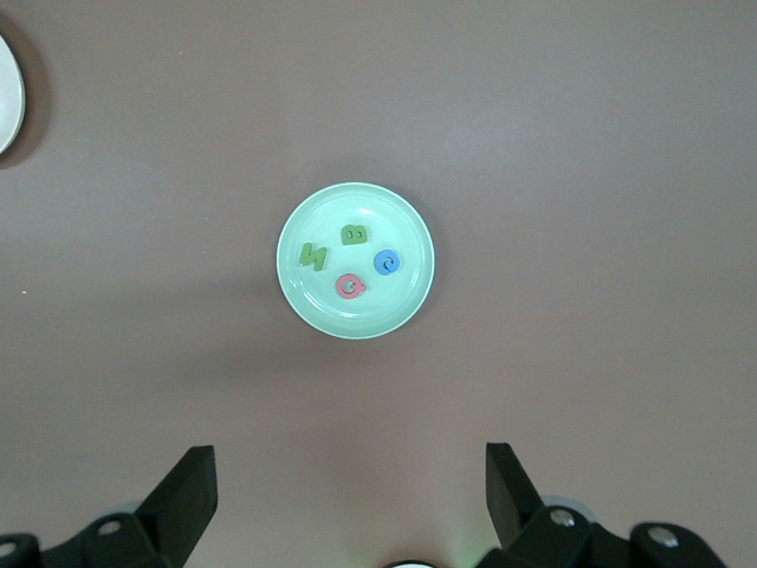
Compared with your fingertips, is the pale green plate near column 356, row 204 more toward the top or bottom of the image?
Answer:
top
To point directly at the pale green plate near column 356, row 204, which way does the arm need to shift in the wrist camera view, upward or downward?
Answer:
up
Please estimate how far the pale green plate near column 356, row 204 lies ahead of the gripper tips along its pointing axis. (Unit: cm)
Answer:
~43.4cm
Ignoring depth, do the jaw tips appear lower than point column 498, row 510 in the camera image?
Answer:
no
